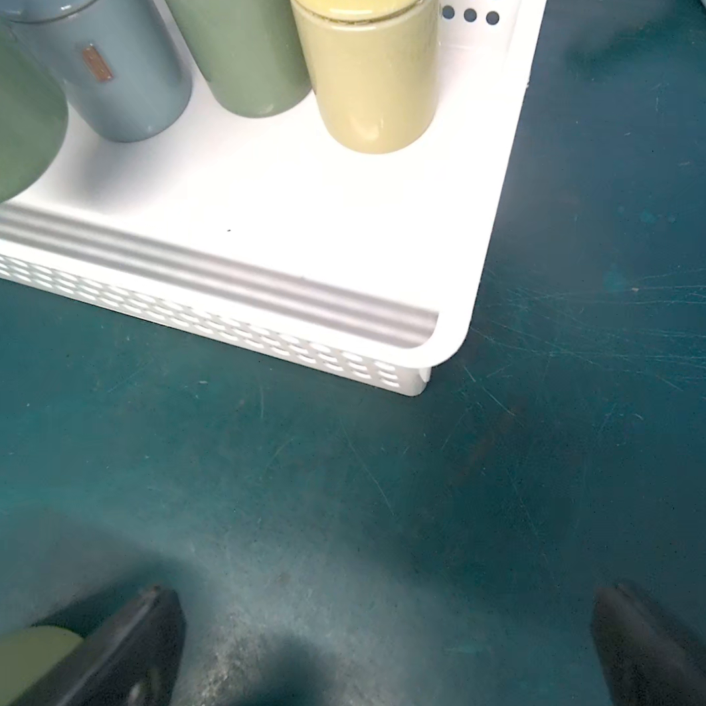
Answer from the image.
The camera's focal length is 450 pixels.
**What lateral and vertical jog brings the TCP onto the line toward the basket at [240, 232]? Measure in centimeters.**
left by 9.0 cm, up by 3.4 cm

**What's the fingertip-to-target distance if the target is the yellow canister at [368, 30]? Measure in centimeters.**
approximately 24.1 cm

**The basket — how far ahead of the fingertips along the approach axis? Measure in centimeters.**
approximately 22.7 cm

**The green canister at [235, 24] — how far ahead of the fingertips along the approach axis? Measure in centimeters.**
approximately 24.2 cm

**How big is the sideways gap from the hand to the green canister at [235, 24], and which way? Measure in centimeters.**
left by 8.3 cm

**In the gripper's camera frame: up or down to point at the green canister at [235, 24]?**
up

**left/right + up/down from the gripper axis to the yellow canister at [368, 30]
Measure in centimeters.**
left by 0.7 cm, up by 12.9 cm

